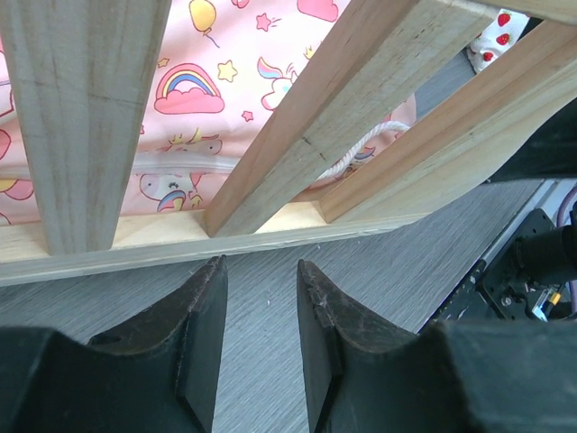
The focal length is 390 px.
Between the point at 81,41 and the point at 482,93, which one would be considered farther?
the point at 482,93

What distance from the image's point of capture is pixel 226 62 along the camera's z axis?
0.199 metres

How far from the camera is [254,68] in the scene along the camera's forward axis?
0.207m

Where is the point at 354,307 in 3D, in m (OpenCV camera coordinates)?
(0.016, 0.022, 0.096)

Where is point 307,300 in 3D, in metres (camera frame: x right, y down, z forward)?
(0.005, 0.022, 0.103)

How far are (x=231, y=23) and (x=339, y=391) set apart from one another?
0.190 meters

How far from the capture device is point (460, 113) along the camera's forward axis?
15.8 centimetres

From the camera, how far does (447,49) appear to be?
100 mm

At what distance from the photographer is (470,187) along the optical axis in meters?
0.247

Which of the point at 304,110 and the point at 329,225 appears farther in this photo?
the point at 329,225

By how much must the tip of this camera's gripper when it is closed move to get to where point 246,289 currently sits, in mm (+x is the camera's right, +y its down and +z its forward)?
(-25, 43, 180)

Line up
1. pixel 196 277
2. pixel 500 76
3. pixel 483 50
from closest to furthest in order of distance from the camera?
pixel 196 277
pixel 500 76
pixel 483 50

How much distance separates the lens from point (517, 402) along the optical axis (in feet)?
0.103

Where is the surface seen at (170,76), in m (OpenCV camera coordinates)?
(-0.057, -0.067, 0.184)

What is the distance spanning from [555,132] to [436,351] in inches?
9.22

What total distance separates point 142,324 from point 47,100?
53 millimetres

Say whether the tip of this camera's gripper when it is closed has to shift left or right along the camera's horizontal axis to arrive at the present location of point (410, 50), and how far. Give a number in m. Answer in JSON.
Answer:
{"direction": "right", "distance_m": 0.041}

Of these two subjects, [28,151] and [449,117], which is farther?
[449,117]

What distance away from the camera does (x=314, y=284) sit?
112 millimetres

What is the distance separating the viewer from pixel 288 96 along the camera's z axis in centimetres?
12.7

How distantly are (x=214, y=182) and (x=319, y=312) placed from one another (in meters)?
0.131

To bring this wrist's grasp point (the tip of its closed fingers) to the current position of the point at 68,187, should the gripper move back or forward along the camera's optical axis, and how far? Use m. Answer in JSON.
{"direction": "back", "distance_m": 0.031}

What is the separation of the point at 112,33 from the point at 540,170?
9.78 inches

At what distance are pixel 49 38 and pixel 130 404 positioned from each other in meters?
0.064

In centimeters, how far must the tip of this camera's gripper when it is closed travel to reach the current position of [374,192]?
8.6

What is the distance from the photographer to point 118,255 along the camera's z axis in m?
0.189

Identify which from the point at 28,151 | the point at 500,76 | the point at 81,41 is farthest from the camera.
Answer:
the point at 500,76
